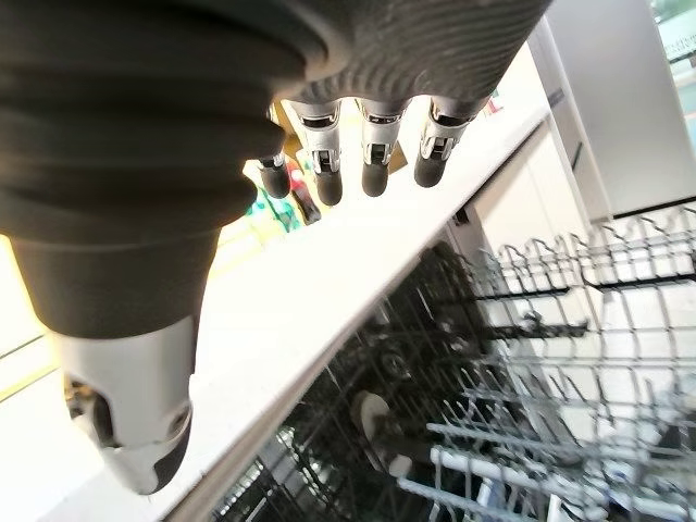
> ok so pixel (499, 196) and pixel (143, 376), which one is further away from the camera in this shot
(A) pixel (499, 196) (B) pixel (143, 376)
A
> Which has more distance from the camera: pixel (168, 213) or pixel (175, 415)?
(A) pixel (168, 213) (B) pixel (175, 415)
B
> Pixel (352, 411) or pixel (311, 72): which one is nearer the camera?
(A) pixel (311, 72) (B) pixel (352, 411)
A
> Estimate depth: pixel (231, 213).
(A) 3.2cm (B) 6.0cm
B
